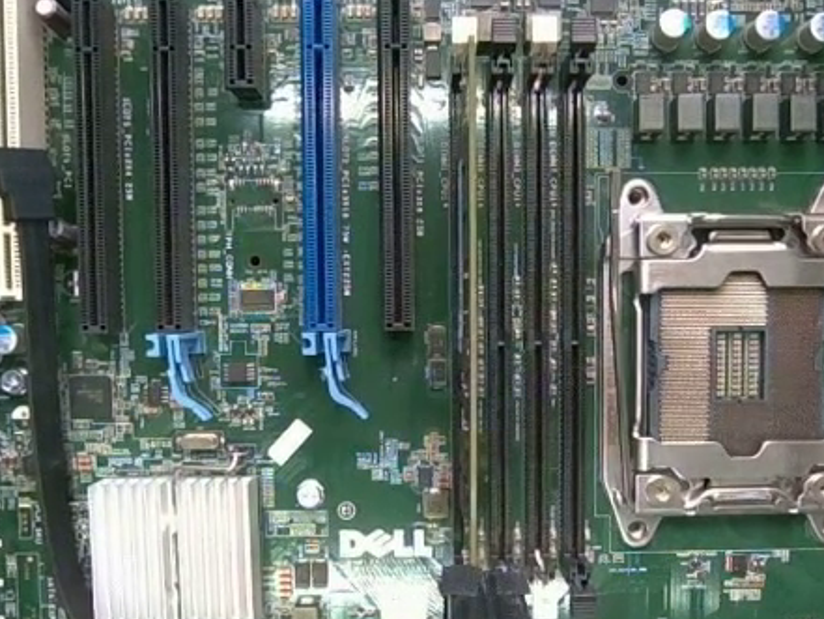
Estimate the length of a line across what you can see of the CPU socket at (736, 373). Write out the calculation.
Real size ~ 8.3 cm
Endpoints: (735, 216), (738, 514)
Apparent size = sqrt((738 - 735)**2 + (514 - 216)**2) = 298 px
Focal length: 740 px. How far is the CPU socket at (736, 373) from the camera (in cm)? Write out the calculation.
Depth = focal length * real size / apparent size = 740 * 8.3 / 298 = 20.6 cm
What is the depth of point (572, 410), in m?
0.207
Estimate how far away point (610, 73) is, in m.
0.205
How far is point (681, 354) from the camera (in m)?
0.206
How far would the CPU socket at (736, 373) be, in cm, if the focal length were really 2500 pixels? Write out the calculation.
Depth = focal length * real size / apparent size = 2500 * 8.3 / 298 = 69.6 cm
